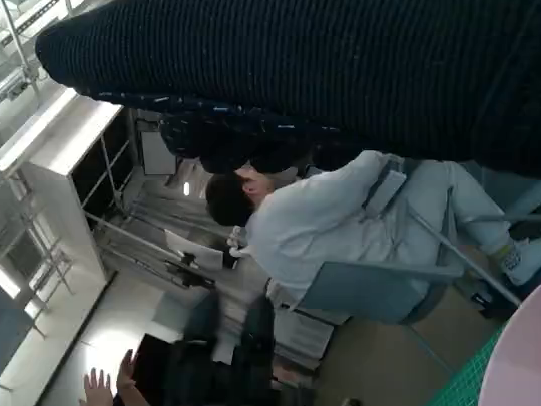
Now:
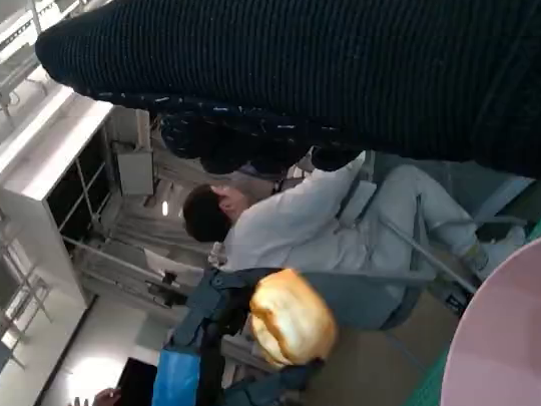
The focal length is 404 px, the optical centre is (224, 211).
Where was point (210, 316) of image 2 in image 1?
moved
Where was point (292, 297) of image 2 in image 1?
moved
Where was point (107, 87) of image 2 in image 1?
on the gripper
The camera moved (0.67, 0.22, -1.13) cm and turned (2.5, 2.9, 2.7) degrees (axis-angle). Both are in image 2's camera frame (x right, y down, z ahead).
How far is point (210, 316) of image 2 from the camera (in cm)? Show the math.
Match in image 1: it moved, so can't triangulate
Depth by eye ≈ 30.2 cm
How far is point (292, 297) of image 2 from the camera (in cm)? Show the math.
Match in image 1: it moved, so can't triangulate
Depth by eye ≈ 27.1 cm
